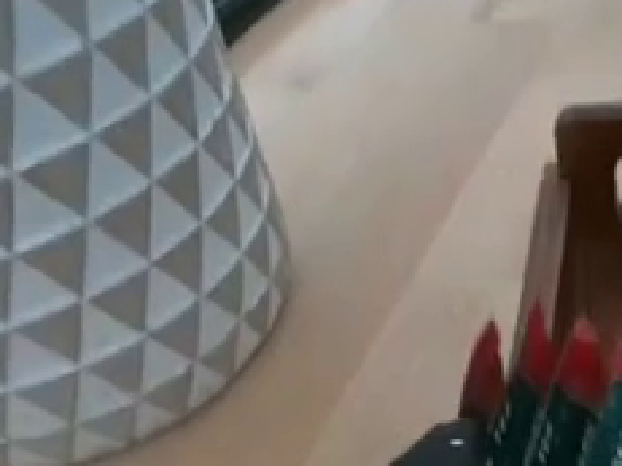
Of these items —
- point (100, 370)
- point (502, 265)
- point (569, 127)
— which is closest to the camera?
point (569, 127)

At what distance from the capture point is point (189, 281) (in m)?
0.232

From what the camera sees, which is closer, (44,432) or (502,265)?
(44,432)

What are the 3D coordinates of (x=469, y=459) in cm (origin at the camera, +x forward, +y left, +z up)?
(8.8, -1.6, -2.4)

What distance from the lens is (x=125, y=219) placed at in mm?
215

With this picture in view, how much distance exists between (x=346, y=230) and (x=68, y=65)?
0.417 feet

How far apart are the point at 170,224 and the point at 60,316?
0.107ft

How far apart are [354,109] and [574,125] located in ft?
0.564

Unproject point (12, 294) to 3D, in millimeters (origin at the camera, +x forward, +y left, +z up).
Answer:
(211, 65, -14)

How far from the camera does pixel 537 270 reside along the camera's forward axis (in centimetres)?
18.5

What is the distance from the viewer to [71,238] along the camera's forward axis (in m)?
0.210

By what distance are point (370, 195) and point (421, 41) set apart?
0.118 m

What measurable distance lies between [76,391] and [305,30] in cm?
25.6

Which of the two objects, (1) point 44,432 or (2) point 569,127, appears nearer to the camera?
(2) point 569,127

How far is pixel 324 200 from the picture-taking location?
0.320 meters

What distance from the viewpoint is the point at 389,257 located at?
0.934ft

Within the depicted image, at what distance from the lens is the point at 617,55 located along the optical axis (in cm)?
34.8

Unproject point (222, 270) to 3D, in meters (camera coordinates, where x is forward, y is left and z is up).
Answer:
(0.239, 0.022, -0.010)

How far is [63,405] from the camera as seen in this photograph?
231 mm

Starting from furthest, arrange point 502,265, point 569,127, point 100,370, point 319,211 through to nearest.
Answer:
point 319,211
point 502,265
point 100,370
point 569,127

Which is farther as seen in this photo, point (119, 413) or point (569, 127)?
point (119, 413)

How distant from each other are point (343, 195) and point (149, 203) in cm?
11.2

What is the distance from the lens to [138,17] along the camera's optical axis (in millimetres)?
205
